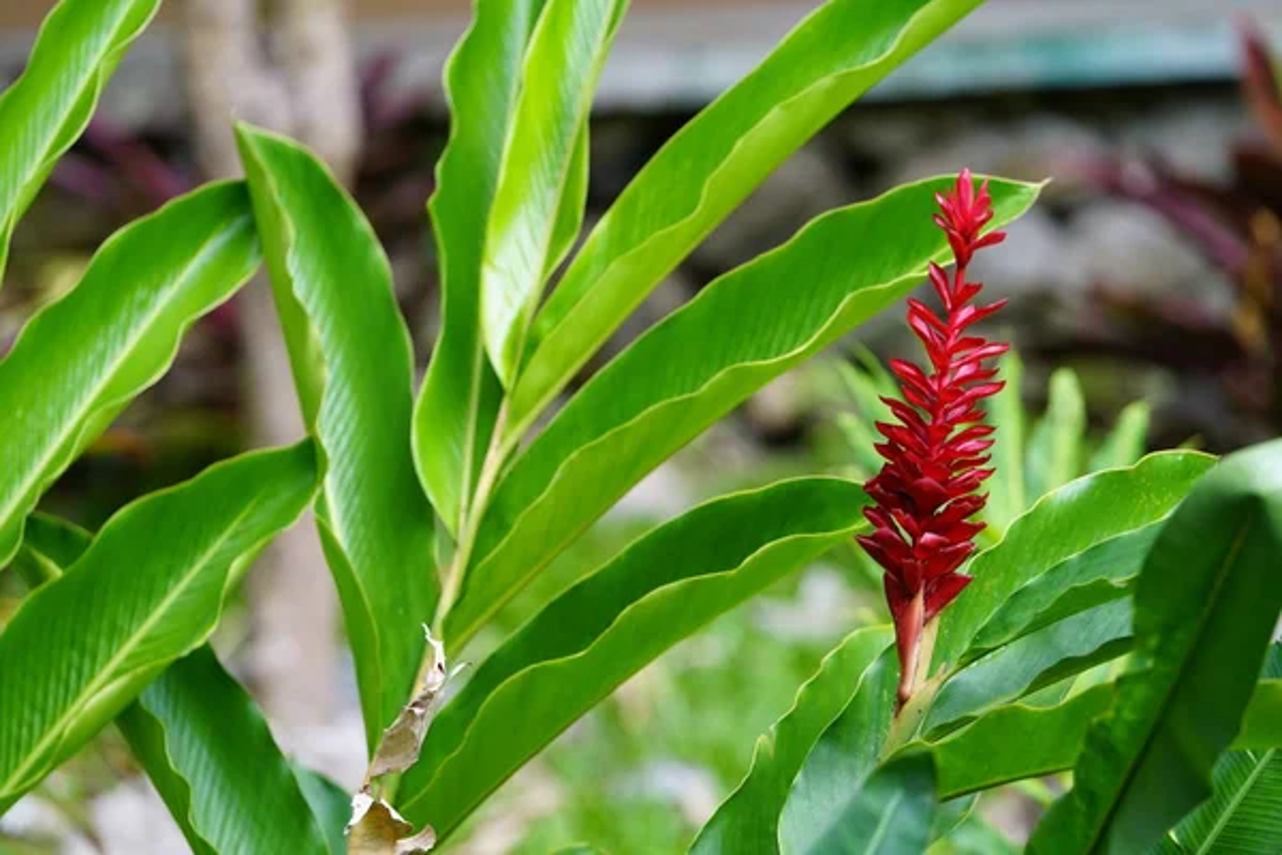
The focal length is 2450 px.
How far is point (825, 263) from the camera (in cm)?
116.3
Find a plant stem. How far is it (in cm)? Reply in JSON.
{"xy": [915, 693], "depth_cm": 97.1}
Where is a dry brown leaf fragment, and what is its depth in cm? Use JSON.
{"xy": [413, 719], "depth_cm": 102.6}
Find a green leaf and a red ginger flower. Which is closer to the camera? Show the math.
Green leaf: pixel (349, 413), depth ≈ 122.2 cm
Red ginger flower: pixel (936, 441), depth ≈ 94.4 cm
Compare the depths: 94.4 < 122.2
Closer: red ginger flower
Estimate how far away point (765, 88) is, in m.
1.206
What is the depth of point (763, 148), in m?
1.144
